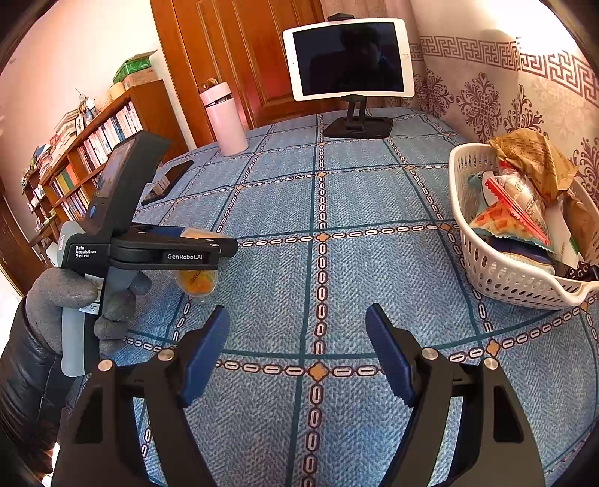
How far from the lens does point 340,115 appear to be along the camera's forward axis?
1.670ft

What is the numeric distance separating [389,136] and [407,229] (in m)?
0.267

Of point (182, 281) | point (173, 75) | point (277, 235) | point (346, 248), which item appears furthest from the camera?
point (173, 75)

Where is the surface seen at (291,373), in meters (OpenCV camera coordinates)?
(-0.004, 0.083, 0.136)

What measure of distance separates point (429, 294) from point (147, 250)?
0.203 metres

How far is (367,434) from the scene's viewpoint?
0.315 ft

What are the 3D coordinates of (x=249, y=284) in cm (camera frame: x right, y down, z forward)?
(-4.3, 3.3, 19.9)

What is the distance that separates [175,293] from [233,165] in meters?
0.287

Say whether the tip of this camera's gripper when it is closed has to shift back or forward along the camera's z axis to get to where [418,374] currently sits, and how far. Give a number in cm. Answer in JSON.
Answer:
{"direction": "back", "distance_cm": 6.6}

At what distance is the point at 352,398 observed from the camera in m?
0.115

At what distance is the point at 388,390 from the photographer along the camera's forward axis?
11.3 centimetres

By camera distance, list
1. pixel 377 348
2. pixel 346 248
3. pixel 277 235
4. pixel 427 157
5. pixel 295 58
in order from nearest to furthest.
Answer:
pixel 377 348 < pixel 346 248 < pixel 277 235 < pixel 427 157 < pixel 295 58

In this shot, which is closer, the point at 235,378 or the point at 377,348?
the point at 377,348

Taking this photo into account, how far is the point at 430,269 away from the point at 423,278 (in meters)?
0.012

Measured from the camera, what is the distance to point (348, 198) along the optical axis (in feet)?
0.841

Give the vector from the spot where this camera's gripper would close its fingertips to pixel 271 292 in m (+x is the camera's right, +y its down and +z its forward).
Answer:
(-0.023, 0.001, 0.060)

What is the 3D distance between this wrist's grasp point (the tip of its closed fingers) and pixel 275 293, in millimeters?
62

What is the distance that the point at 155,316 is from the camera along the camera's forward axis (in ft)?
0.629

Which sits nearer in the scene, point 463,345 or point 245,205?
point 463,345

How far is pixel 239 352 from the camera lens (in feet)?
0.505

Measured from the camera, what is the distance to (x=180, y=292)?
0.683ft

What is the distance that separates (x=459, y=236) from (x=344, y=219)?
0.394ft

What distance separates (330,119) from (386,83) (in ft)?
0.684

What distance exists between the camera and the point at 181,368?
0.065m

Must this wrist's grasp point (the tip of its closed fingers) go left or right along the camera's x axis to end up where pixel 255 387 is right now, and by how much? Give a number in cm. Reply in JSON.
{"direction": "left", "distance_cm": 3.0}

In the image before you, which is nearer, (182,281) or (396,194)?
(182,281)

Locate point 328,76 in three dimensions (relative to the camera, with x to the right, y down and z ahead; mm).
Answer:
(56, -321, 344)
